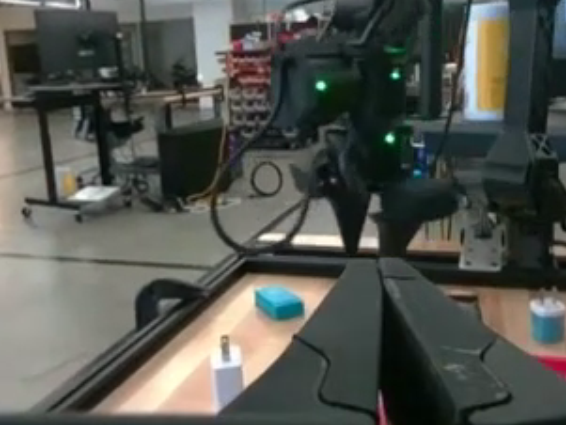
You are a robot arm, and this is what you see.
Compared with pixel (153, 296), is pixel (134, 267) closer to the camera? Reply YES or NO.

NO

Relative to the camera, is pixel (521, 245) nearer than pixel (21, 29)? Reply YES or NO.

YES

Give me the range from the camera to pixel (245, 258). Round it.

Estimated at 84 centimetres.

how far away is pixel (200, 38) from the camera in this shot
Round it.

Close to 522 centimetres.

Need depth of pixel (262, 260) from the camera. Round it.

Somewhere near 83 centimetres.

